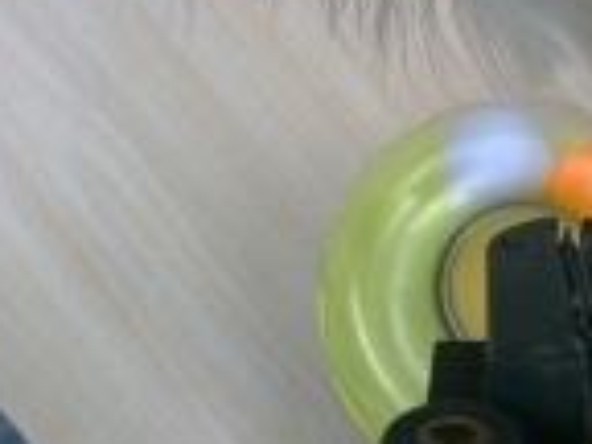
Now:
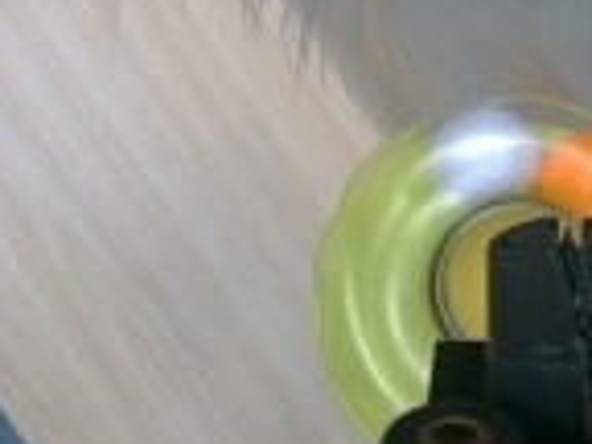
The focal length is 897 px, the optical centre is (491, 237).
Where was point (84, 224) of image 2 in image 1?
[3, 22]
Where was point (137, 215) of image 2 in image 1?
[80, 3]
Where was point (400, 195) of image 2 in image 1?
moved
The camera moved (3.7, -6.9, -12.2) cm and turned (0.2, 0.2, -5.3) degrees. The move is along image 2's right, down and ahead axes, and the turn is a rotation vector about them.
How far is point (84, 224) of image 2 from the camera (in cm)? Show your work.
Match in image 1: (3, 22)
Lens distortion: small
Corrected for the turn = (3, 22) rotated by (-0.2, -0.2, 5.3) degrees = (21, -19)
Disparity in y = -19 - 224 = -243 px
Pixels from centre = -19 - 237 = -256 px
Depth = (focal length * move down - pixels from centre * move ahead) / disparity = (897 * (-6.9) - (-256) * (-12.2)) / (-243) = (-6189.3 - 3123.2) / (-243) = -9312.5 / (-243) = 38.3 cm
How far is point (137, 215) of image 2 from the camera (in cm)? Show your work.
Match in image 1: (80, 3)
Lens distortion: small
Corrected for the turn = (80, 3) rotated by (-0.2, -0.2, 5.3) degrees = (100, -31)
Disparity in y = -31 - 215 = -246 px
Pixels from centre = -31 - 237 = -268 px
Depth = (focal length * move down - pixels from centre * move ahead) / disparity = (897 * (-6.9) - (-268) * (-12.2)) / (-246) = (-6189.3 - 3269.6) / (-246) = -9458.9 / (-246) = 38.5 cm
